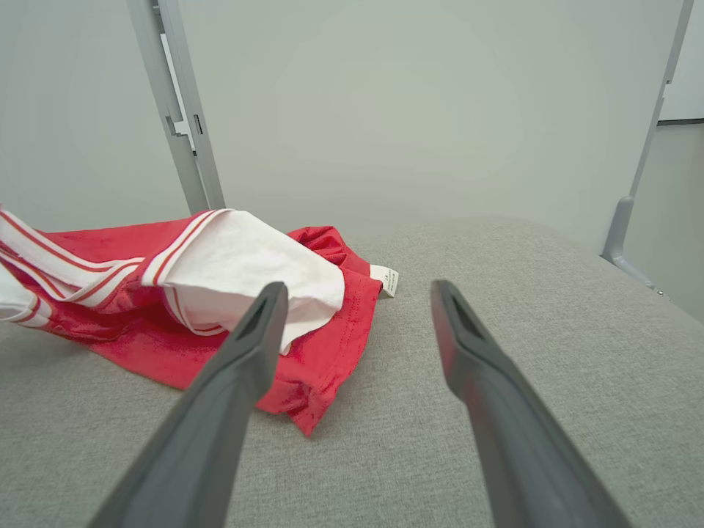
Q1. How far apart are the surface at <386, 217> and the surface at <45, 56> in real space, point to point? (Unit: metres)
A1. About 0.699 metres, straight-line.

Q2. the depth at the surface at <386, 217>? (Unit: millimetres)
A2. It's about 818 millimetres away.

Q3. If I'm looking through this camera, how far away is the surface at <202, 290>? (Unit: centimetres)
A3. It's about 25.1 centimetres away.

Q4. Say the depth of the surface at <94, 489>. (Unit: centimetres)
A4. The depth is 20.1 centimetres.

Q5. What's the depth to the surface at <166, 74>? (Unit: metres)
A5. 0.640 metres or so.

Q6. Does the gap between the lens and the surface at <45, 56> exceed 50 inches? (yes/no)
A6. no

